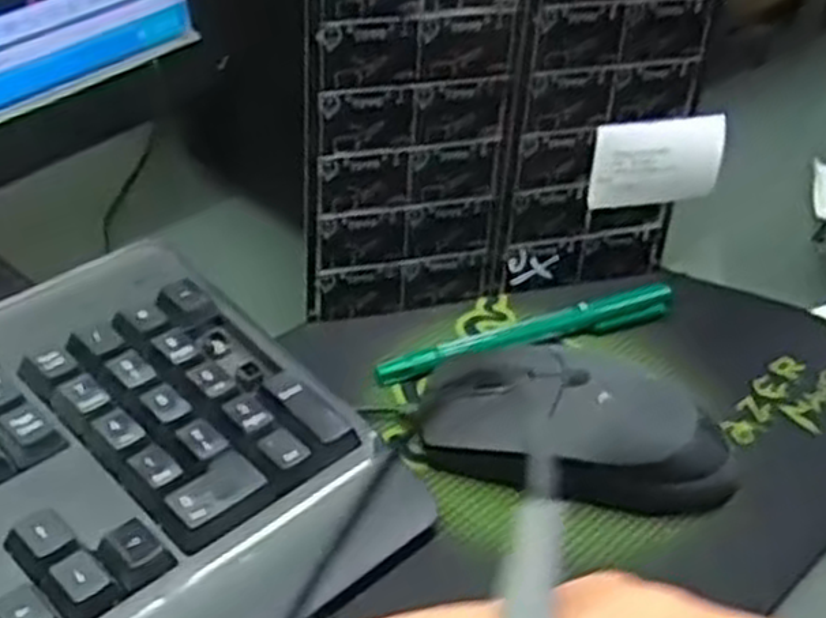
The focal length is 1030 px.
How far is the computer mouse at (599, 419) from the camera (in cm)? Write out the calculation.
Endpoints: (428, 384), (731, 452)
True span ≈ 10.9 cm
Span in the image = √((731 − 428)² + (452 − 384)²) = 311 px
Distance = focal length × true span / span in the image = 1030 × 10.9 / 311 = 36.1 cm
